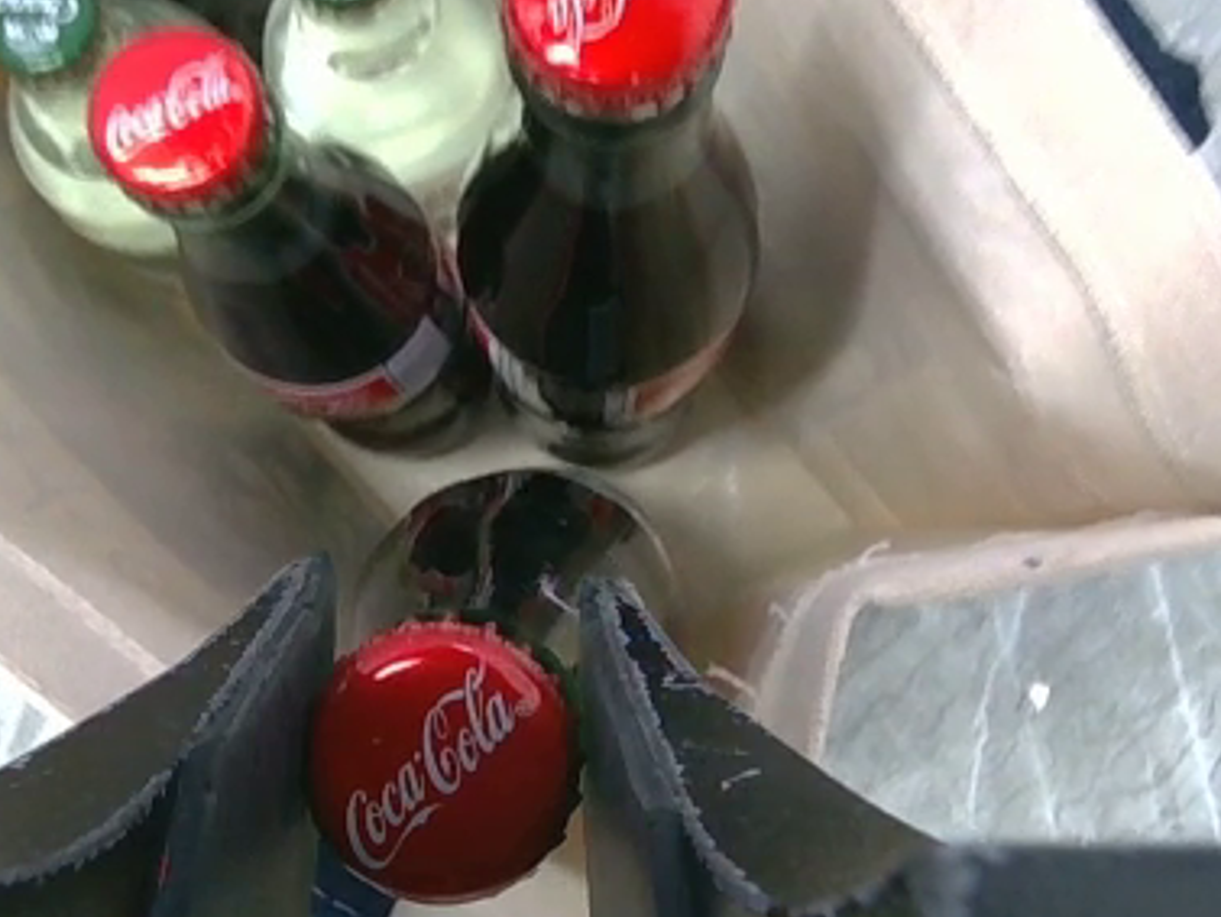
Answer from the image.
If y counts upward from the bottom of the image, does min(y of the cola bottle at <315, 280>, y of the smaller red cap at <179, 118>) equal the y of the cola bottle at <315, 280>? yes
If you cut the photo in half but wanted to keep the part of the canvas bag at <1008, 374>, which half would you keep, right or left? right
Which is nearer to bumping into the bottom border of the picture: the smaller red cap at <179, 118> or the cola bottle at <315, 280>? the cola bottle
